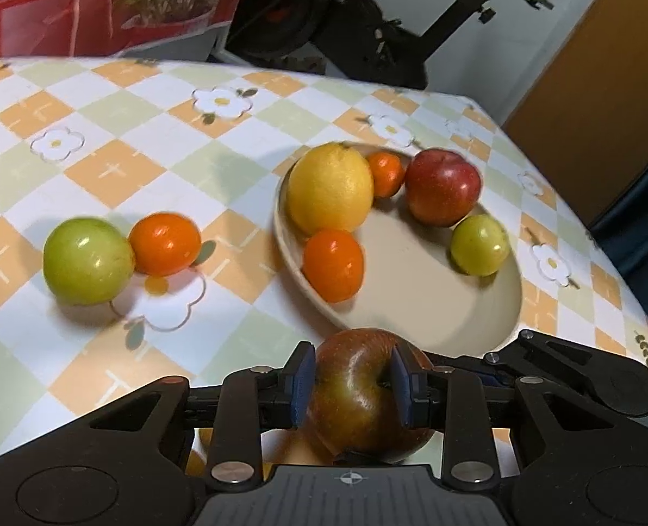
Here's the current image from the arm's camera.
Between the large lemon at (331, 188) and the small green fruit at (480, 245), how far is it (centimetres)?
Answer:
12.1 centimeters
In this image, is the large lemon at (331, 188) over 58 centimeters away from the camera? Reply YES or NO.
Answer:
NO
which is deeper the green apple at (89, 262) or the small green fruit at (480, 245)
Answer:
The small green fruit
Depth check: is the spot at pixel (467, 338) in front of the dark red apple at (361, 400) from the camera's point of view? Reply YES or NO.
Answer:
NO
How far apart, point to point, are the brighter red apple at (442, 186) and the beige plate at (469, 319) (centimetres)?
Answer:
9.7 centimeters
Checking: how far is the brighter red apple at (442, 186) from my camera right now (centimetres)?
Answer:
27.7 centimeters
